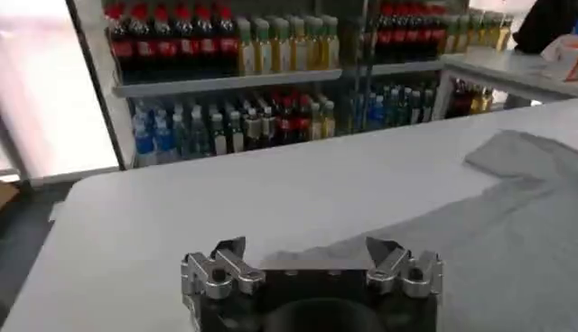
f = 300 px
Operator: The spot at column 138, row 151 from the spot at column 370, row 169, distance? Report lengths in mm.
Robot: 1020
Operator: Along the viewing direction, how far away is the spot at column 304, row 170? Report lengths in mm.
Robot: 420
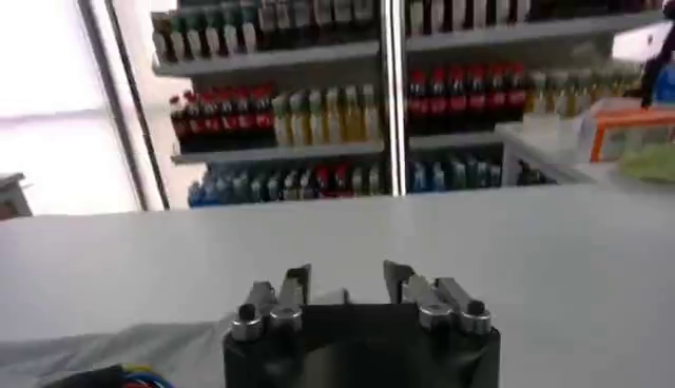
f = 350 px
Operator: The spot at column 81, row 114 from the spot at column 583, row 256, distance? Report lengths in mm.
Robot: 2587
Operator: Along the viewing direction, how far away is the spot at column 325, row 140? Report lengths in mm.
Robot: 1396
